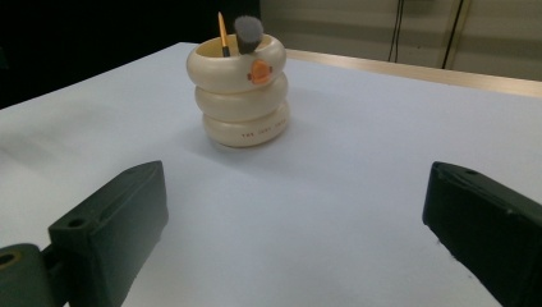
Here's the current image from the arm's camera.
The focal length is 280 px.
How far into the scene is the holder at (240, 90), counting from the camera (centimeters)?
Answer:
~25.9 cm.
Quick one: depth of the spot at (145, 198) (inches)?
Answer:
~3.0 in.
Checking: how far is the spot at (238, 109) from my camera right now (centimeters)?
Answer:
~27.0 cm.
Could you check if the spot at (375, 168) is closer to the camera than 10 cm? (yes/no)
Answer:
No.
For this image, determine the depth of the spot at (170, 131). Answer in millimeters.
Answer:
~353 mm.
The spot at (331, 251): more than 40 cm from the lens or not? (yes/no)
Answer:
No.
